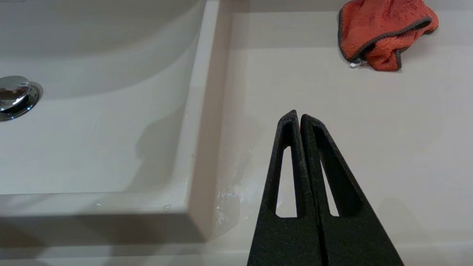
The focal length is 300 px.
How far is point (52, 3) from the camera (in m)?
0.403
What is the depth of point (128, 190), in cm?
28.5
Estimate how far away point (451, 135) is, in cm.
28.8
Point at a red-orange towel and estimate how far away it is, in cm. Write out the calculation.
Position in the image: (388, 18)
Edge pixels: (344, 56), (422, 1)
Size in the image = √((422 - 344)² + (56 - 1)²) = 95 px
Physical size ≈ 11.0 cm
Distance from the camera = focal length · physical size / size in the image = 300 · 11.0 / 95 = 34.7 cm
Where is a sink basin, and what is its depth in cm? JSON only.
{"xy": [88, 174], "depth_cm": 30.9}
